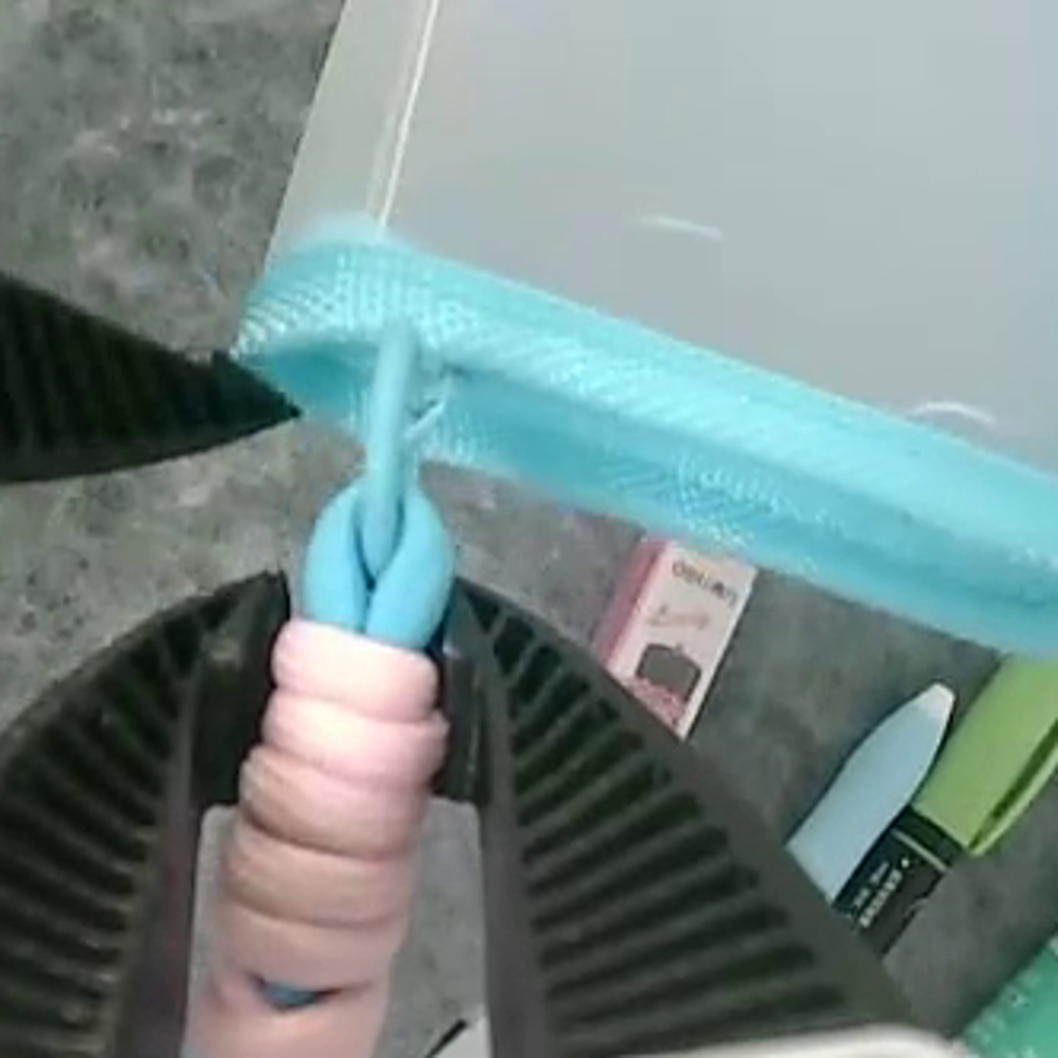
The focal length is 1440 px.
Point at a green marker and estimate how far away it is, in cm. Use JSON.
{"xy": [1008, 744], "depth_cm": 23.8}
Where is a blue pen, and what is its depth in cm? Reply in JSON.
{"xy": [887, 766], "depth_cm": 23.6}
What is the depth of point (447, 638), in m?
0.124
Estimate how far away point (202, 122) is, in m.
0.233
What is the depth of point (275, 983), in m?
0.119
